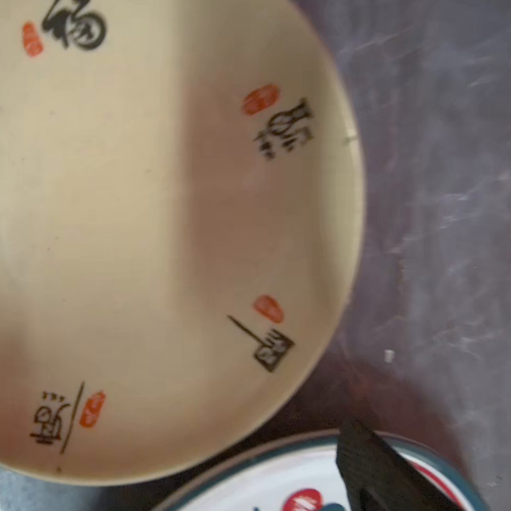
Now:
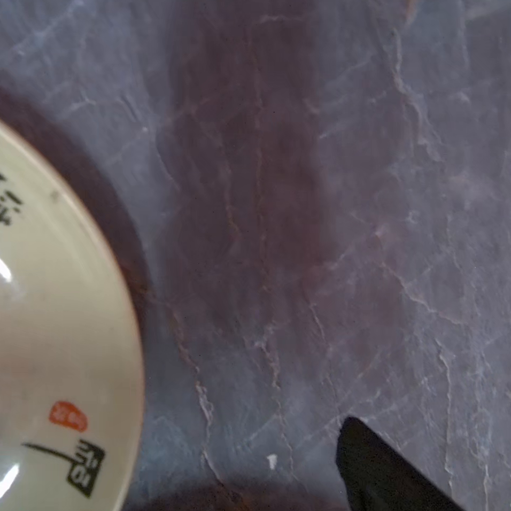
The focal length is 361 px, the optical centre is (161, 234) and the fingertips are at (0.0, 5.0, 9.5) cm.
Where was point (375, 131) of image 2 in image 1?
out of view
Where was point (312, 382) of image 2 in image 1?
[431, 295]
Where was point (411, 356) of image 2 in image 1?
out of view
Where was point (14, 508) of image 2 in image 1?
[202, 358]
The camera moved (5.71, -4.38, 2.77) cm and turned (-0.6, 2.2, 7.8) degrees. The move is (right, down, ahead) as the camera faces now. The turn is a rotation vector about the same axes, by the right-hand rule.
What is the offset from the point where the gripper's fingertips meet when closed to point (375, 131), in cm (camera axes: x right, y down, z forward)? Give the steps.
In image 1: out of view, so can't triangulate
Depth by eye ≈ 12.8 cm
Right of the camera ≈ 7.6 cm
Down from the camera ≈ -3.4 cm
Offset = (right, down, depth) − fingertips = (7.6, -3.4, 12.8) − (0.0, 5.0, 9.5) = (7.6, -8.4, 3.3) cm
Is that point where the fingertips would close? no
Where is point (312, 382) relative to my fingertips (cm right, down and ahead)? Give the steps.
In image 1: (431, 295)
Lens distortion: small
With the camera's turn undone = (431, 295) rotated by (0.6, -2.2, -7.8) degrees = (415, 254)
Parallax in y = 254 − 382 = -128 px
Pixels from centre = 254 − 234 = 20 px
Depth = (focal length × move down − pixels from centre × move ahead) / parallax = (361 × (-4.38) − 20 × 2.77) / (-128) = (-1581.18 − 55.4) / (-128) = -1636.58 / (-128) = 12.8 cm
Right of the camera ≈ 5.4 cm
Down from the camera ≈ 4.9 cm
Offset = (right, down, depth) − fingertips = (5.4, 4.9, 12.8) − (0.0, 5.0, 9.5) = (5.4, -0.1, 3.3) cm
Is that point where the fingertips would close? no
